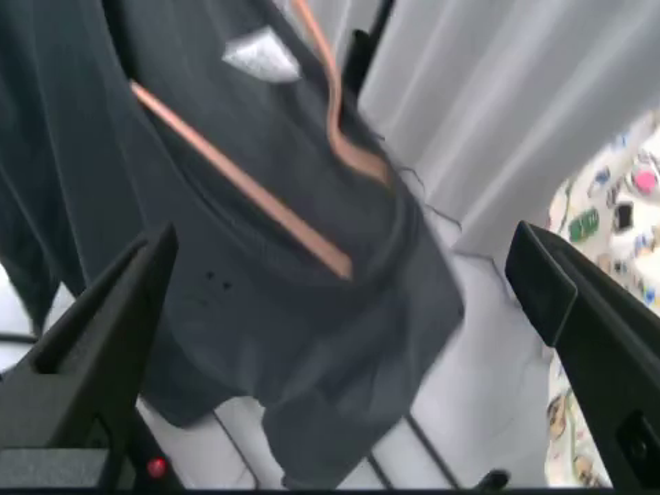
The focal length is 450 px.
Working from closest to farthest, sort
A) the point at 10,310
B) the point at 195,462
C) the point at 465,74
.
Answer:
1. the point at 195,462
2. the point at 10,310
3. the point at 465,74

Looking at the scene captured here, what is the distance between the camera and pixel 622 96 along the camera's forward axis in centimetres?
98.7

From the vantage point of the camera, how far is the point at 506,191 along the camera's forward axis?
1279 mm

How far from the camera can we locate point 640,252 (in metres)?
0.401

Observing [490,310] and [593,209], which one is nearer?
[593,209]

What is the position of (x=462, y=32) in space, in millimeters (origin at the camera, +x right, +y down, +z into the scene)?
(365, -595, 1229)

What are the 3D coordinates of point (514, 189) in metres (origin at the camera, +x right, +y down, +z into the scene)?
(0.516, -0.165, 1.258)

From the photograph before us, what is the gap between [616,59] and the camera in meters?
0.966

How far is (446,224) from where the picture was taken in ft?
5.009

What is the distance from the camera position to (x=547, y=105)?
3.743 ft

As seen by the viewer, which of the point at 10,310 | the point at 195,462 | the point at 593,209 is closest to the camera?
the point at 593,209

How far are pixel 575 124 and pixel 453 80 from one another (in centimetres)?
39.4

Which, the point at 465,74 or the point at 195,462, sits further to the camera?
the point at 465,74

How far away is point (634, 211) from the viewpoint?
448 millimetres

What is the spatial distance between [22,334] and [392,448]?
919mm

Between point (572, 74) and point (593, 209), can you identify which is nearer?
point (593, 209)

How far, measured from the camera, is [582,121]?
106.1 cm

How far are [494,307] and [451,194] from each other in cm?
38.8

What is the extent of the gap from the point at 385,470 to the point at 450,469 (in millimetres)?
167

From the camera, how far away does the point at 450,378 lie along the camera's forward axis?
1.224m

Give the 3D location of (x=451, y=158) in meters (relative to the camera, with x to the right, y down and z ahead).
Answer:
(0.382, -0.282, 1.415)

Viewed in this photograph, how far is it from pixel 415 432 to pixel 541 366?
456 millimetres

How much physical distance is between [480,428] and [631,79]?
35.18 inches
